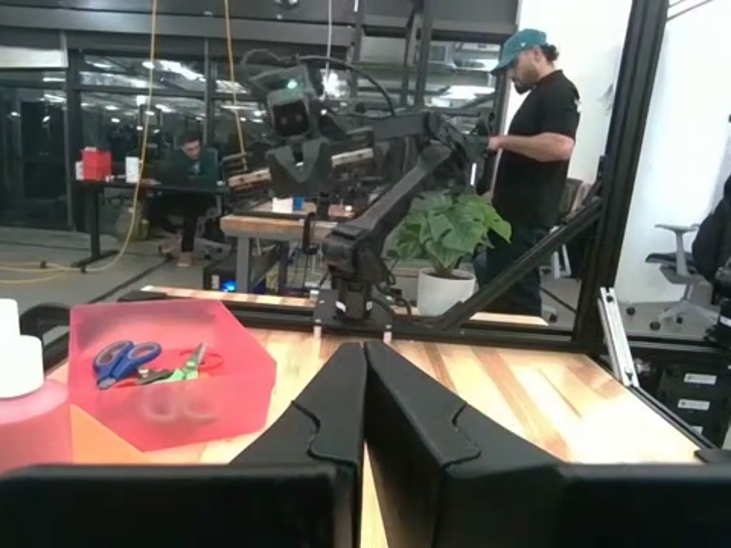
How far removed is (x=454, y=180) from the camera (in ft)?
2.78

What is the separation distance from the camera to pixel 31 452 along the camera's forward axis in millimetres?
224

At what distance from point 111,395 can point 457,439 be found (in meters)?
0.40

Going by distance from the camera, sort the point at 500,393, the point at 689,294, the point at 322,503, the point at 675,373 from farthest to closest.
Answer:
the point at 689,294 → the point at 675,373 → the point at 500,393 → the point at 322,503

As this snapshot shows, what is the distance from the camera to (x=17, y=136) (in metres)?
4.11

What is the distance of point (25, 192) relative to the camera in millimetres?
4203

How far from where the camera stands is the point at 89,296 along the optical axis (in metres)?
3.20

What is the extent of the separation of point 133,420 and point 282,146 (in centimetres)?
32.9

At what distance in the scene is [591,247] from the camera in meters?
0.75

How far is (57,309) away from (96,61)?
441.1cm

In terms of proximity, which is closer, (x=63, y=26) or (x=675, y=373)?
(x=675, y=373)

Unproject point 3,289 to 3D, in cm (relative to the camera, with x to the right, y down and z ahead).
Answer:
(-248.1, 10.9, 316.1)

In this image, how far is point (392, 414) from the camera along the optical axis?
0.08m

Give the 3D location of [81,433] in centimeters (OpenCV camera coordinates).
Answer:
(-20.6, 11.6, 33.8)

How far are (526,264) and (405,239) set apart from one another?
191mm

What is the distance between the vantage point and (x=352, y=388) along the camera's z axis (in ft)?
0.26

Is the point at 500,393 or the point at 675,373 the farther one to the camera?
the point at 675,373

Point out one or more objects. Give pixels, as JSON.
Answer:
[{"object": "person", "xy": [536, 145]}]
